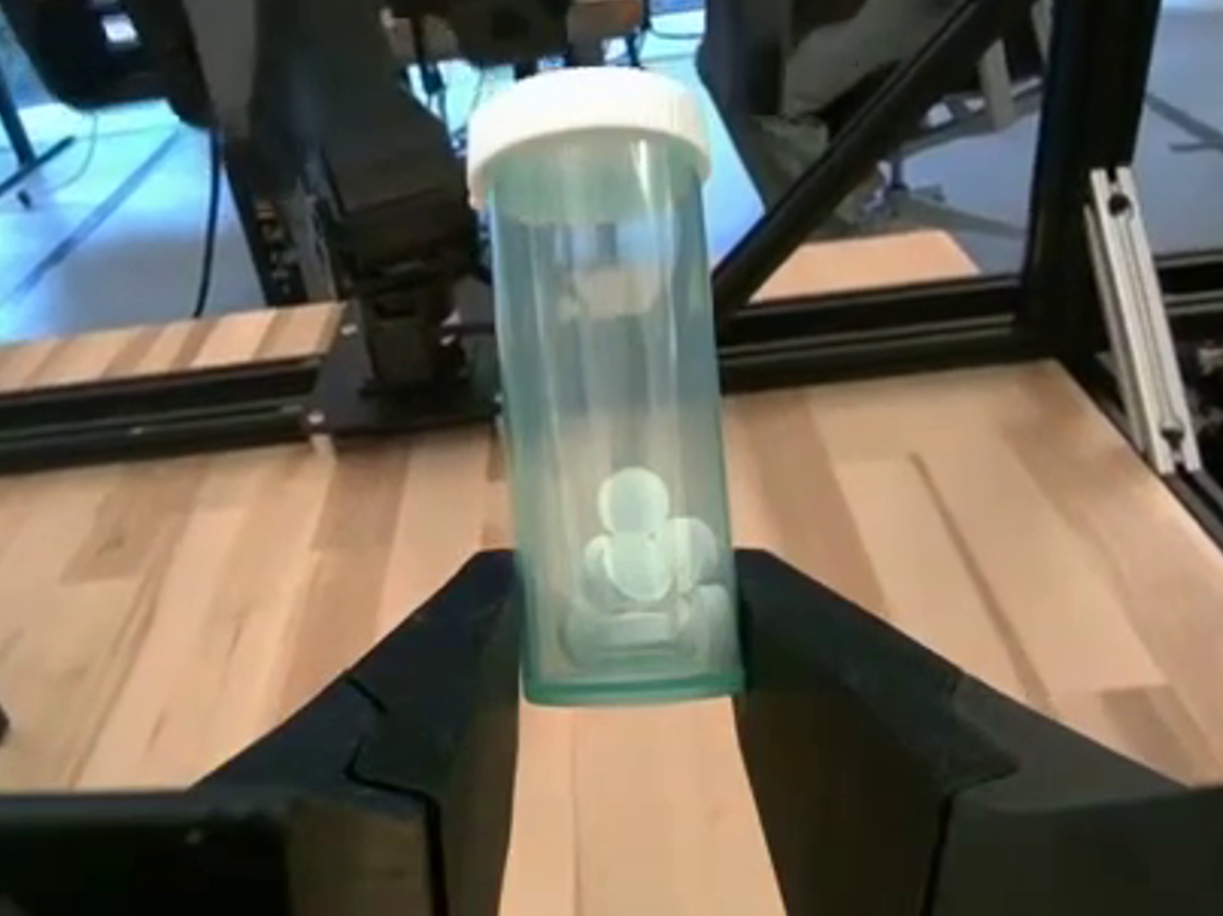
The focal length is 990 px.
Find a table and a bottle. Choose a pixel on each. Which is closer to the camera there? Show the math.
Table: pixel (159, 571), depth ~ 50.0 cm
Bottle: pixel (611, 420), depth ~ 10.2 cm
Depths: 10.2 < 50.0
Closer: bottle
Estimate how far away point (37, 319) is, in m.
2.71
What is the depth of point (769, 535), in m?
0.46
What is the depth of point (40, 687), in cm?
44.1
